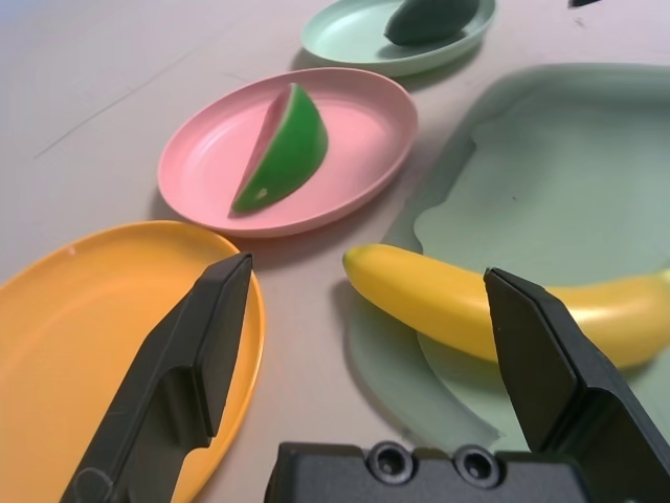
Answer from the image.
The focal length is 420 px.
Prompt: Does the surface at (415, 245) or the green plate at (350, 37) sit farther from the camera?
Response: the green plate at (350, 37)

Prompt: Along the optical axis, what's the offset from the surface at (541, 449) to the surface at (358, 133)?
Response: 24 cm

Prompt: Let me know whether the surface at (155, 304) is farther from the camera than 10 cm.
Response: yep

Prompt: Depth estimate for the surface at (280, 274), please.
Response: 26 cm

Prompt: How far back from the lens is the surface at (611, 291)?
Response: 17 cm

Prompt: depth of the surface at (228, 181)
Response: 32 cm

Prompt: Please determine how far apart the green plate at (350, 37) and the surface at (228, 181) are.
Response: 23 cm

